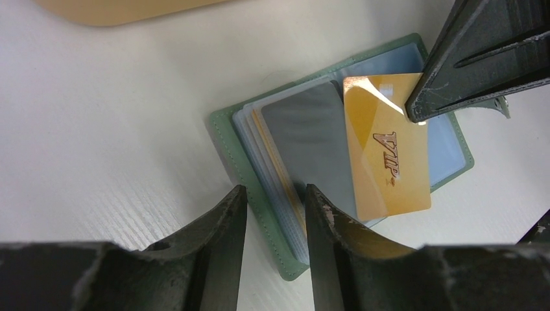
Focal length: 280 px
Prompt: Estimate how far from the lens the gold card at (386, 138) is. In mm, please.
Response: Roughly 171 millimetres

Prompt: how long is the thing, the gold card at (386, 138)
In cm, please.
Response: Roughly 8.5 centimetres

